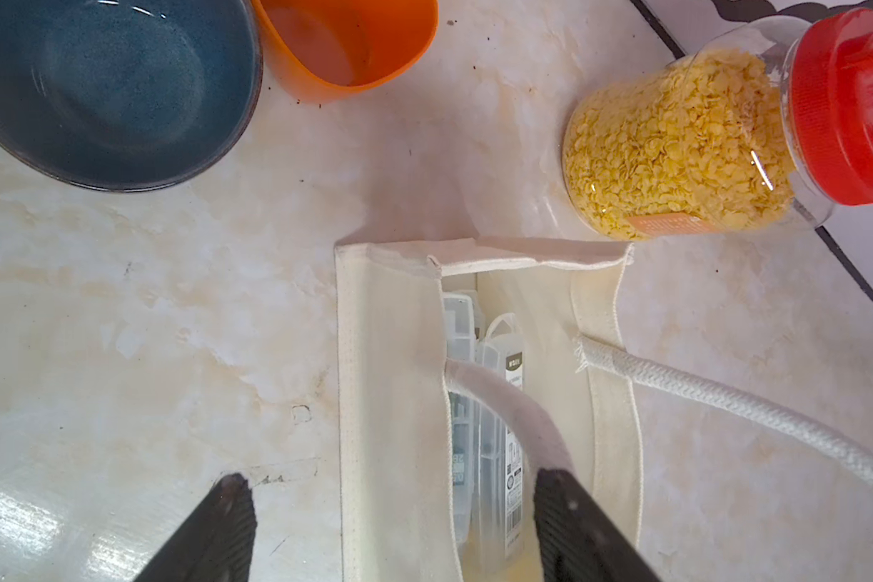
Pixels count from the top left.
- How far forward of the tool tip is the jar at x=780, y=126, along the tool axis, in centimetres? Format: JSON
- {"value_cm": 22.8}
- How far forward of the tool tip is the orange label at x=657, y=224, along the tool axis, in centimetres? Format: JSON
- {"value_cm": 28.8}
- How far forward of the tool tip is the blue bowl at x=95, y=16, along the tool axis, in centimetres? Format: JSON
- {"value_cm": 24.5}
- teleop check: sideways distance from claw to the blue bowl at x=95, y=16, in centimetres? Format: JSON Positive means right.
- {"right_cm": -17.3}
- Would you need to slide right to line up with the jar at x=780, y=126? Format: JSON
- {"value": true}
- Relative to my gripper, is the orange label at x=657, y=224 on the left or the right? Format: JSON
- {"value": "right"}
